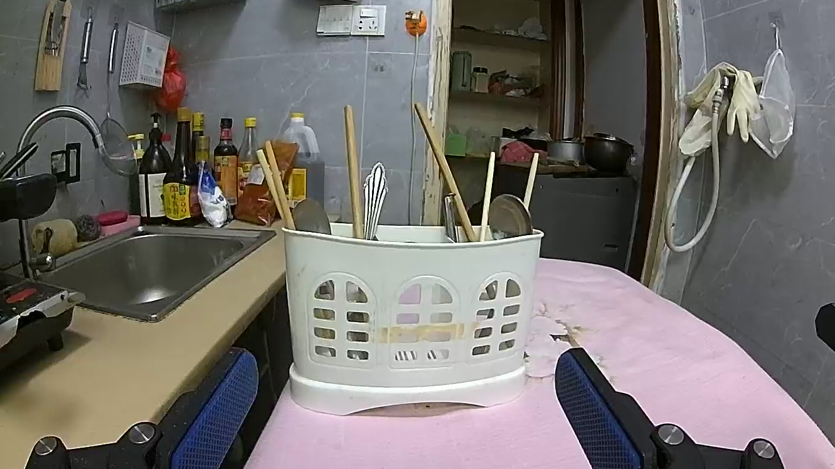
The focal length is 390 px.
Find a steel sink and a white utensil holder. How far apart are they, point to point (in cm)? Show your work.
Steel sink: pixel (148, 263), depth ≈ 69.6 cm
White utensil holder: pixel (409, 316), depth ≈ 24.3 cm
Gap across the image ≈ 54.6 cm
Depth gap = 69.6 − 24.3 = 45.3 cm
Total distance = √(gap across the image² + depth gap²) = √(54.6² + 45.3²) = 70.9 cm
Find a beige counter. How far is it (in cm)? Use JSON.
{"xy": [106, 367], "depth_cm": 25.0}
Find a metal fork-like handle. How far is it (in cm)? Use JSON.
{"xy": [375, 195], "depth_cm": 30.0}
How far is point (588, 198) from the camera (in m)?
1.323
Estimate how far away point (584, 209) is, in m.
1.332
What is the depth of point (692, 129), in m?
0.795
